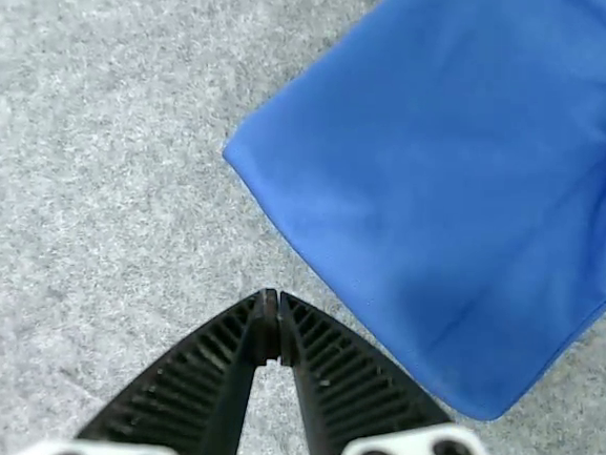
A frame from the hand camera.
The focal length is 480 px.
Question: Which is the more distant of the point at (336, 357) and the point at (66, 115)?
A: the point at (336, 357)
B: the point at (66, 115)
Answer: B: the point at (66, 115)

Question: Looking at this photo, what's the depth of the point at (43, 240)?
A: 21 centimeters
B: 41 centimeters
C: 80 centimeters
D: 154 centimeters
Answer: A: 21 centimeters

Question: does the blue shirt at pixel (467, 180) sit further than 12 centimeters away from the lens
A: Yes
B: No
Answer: A: Yes

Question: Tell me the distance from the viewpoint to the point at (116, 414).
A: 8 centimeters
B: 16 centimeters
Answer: A: 8 centimeters

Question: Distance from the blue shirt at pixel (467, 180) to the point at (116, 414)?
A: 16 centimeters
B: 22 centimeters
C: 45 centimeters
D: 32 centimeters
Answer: A: 16 centimeters

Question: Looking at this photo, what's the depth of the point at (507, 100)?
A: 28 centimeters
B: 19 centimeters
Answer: B: 19 centimeters

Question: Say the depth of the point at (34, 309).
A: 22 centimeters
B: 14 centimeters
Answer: A: 22 centimeters

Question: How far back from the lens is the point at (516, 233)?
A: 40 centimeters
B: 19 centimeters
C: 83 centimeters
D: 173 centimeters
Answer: B: 19 centimeters

